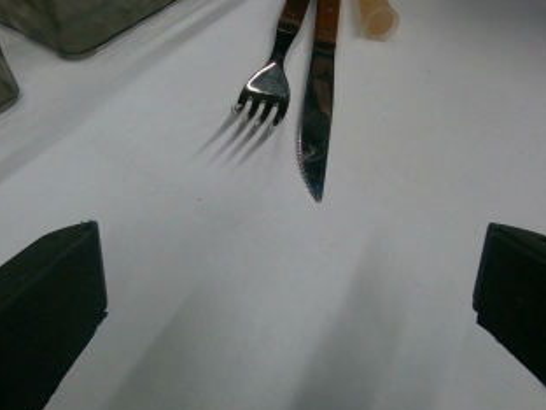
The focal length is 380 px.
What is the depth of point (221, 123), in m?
0.174
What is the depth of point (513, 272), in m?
0.071
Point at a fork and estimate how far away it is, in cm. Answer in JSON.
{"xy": [266, 86], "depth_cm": 19.0}
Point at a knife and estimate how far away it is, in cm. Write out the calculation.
Pixel: (314, 139)
Edge pixels: (304, 98), (332, 101)
Span in the image = √((332 - 304)² + (101 - 98)²) = 28 px
Physical span ≈ 1.4 cm
Distance = focal length · physical span / span in the image = 380 · 1.4 / 28 = 19.0 cm
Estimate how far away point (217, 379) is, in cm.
11.1
